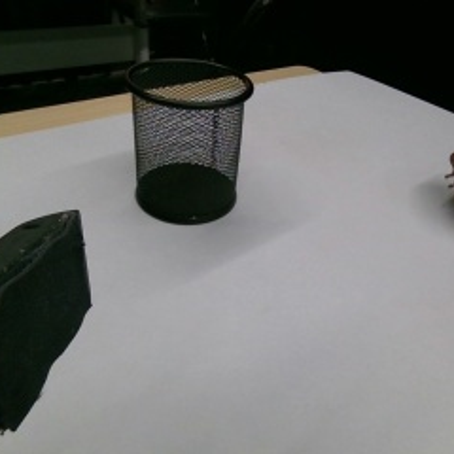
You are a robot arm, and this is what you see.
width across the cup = 7.4 cm
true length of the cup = 12.7 cm
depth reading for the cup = 25.3 cm
